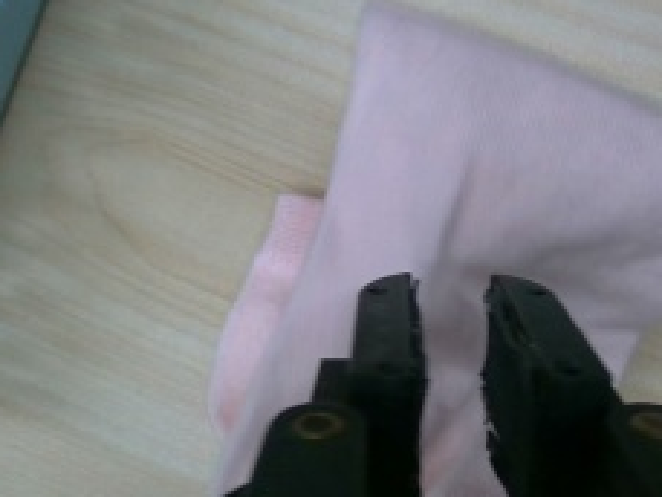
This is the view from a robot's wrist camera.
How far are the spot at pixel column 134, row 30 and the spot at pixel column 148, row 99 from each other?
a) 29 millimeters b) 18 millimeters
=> b
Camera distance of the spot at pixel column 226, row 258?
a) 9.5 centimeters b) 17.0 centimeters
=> b
